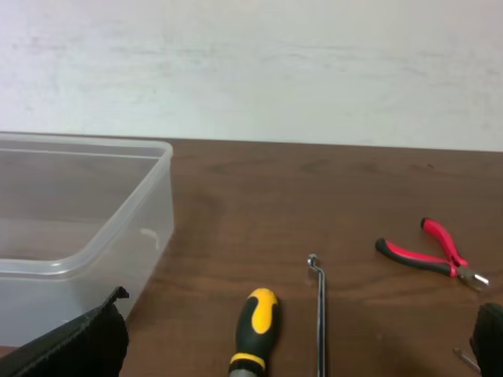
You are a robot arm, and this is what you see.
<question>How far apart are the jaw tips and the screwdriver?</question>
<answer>About 17.7 centimetres</answer>
